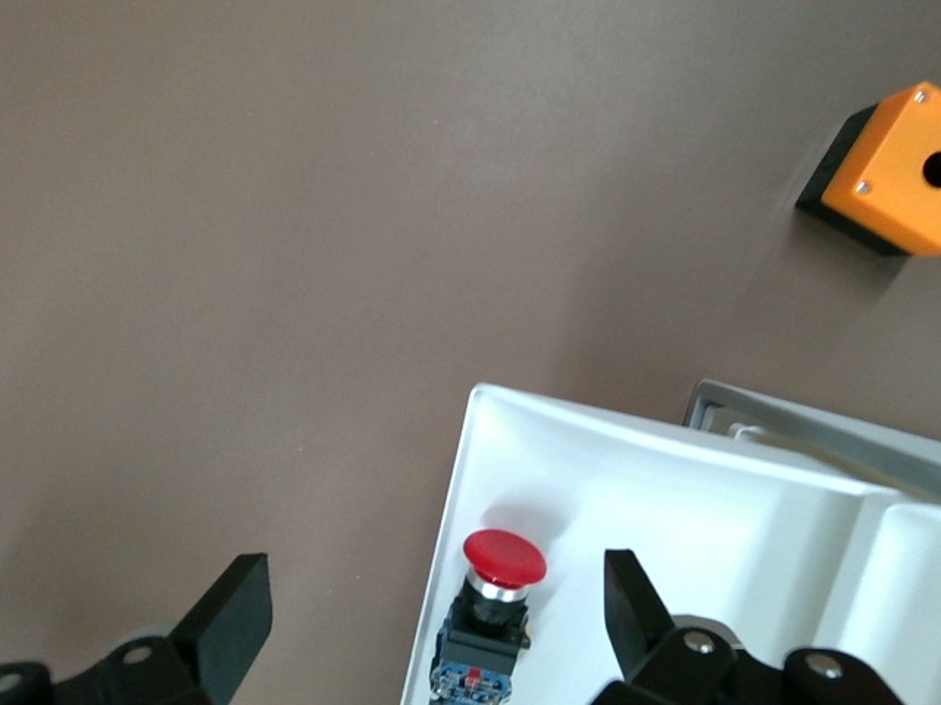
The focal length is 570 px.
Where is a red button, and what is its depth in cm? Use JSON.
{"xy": [505, 558], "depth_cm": 24.9}
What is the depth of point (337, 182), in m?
0.401
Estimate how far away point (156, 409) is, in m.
0.427
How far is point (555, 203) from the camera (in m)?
0.399
